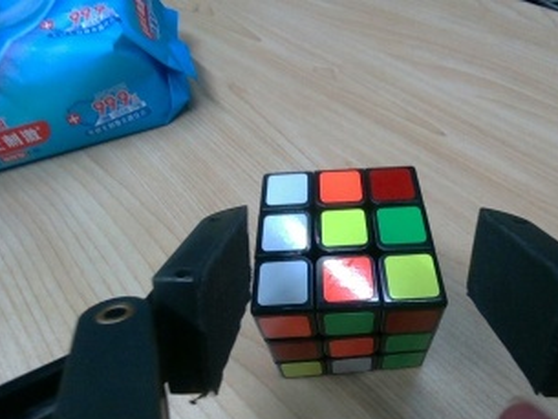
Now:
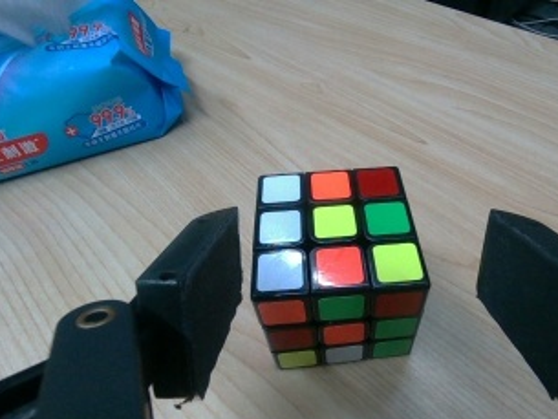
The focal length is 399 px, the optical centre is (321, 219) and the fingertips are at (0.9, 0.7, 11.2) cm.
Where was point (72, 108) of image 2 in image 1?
[74, 95]
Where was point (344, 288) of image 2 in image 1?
[352, 303]
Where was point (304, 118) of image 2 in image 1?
[316, 105]
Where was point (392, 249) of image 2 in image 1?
[406, 261]
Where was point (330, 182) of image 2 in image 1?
[340, 182]
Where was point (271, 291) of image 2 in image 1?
[273, 306]
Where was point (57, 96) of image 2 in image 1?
[59, 82]
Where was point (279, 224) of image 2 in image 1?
[283, 229]
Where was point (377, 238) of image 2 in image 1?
[390, 248]
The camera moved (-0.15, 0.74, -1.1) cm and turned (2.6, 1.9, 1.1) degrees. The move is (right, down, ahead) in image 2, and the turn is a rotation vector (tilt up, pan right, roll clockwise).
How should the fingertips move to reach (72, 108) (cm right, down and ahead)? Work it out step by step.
Match in image 1: (74, 95)
Lens distortion: small, but the parallax is too slight for a reliable depth
Estimated depth ≈ 22.9 cm
Right of the camera = (x − centre x) × depth / focal length = (72 − 321) × 22.9 / 399 = -14.3 cm
Down from the camera = (y − centre y) × depth / focal length = (108 − 219) × 22.9 / 399 = -6.4 cm
Offset = (right, down, depth) − fingertips = (-14.3, -6.4, 22.9) − (0.9, 0.7, 11.2) = (-15.2, -7.1, 11.7) cm
Would closing now pinch that exact spot? no
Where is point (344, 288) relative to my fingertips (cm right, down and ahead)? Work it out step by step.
Match in image 1: (352, 303)
Lens distortion: small
Without the rotation = (352, 303) rotated by (-2.6, -1.9, -1.1) degrees = (341, 321)
Disparity in y = 321 − 288 = 33 px
Pixels from centre = 321 − 219 = 102 px
Depth = (focal length × move down − pixels from centre × move ahead) / disparity = (399 × 0.74 − 102 × (-1.1)) / 33 = (295.26 − (-112.2)) / 33 = 407.46 / 33 = 12.3 cm
Right of the camera = (x − centre x) × depth / focal length = (344 − 321) × 12.3 / 399 = 0.7 cm
Down from the camera = (y − centre y) × depth / focal length = (288 − 219) × 12.3 / 399 = 2.1 cm
Offset = (right, down, depth) − fingertips = (0.7, 2.1, 12.3) − (0.9, 0.7, 11.2) = (-0.2, 1.4, 1.1) cm
Would closing now pinch that exact spot? maybe
